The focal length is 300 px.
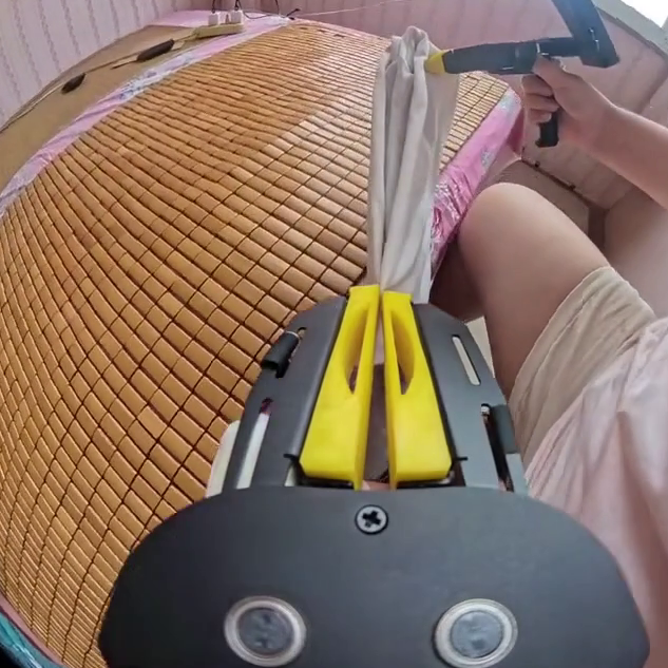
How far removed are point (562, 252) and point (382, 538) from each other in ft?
1.232

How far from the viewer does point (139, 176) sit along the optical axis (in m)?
0.463

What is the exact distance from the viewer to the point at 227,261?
1.297 feet

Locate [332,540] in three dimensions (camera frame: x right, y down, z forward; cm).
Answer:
(-0.2, 3.8, 4.9)

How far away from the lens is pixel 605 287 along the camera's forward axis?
0.231 metres

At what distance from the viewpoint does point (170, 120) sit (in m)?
0.524

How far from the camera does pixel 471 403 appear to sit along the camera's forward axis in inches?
2.86

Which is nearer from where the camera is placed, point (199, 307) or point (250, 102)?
point (199, 307)

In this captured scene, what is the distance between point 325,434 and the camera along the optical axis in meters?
0.073

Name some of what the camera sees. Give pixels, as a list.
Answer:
- white long sleeve (406, 171)

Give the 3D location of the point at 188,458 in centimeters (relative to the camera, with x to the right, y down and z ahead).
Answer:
(-17.0, 14.6, 31.5)

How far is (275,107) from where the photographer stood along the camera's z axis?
1.719 ft

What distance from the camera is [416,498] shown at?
0.053 metres

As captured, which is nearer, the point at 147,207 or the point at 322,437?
the point at 322,437

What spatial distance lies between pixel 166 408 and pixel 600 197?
6.584ft

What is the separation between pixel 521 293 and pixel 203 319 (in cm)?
40.2

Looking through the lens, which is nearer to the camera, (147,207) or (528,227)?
(528,227)

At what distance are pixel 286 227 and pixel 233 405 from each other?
0.251 metres
